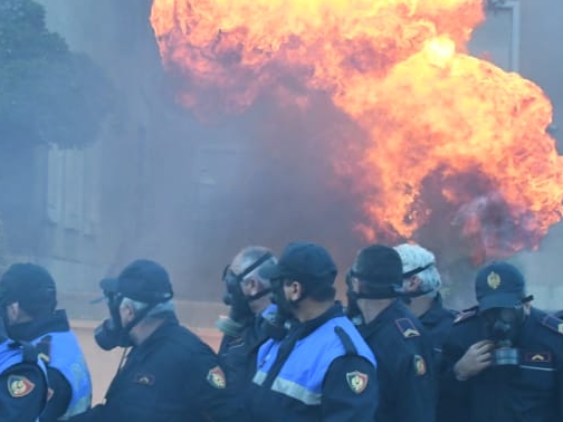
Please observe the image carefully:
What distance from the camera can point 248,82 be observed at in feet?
57.1

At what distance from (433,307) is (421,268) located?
0.82 feet

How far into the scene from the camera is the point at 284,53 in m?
16.5

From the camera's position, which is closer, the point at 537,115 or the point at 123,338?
the point at 123,338

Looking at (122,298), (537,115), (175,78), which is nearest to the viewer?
(122,298)

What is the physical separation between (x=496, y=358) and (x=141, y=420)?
162 centimetres

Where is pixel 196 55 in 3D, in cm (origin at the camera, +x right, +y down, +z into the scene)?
(-115, -208, 1710)

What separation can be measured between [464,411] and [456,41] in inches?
439

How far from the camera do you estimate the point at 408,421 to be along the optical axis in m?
5.46

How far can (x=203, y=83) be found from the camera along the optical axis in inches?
687

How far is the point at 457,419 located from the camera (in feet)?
19.9

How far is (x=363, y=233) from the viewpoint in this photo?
19.1 metres

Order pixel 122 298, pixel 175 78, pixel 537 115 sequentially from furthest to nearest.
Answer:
pixel 175 78, pixel 537 115, pixel 122 298

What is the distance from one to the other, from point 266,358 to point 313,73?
36.7 feet

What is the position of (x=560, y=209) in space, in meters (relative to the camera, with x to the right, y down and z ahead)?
(3.51, -0.02, 16.12)

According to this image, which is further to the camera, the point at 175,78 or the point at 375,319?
the point at 175,78

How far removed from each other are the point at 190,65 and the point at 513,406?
1201 cm

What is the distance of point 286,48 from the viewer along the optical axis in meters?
16.5

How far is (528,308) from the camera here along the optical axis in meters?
5.90

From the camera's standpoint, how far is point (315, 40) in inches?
637

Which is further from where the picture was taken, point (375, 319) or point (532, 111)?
point (532, 111)

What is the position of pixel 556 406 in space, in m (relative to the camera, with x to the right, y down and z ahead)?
(1.24, 0.89, 5.74)

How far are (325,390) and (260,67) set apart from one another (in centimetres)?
1204
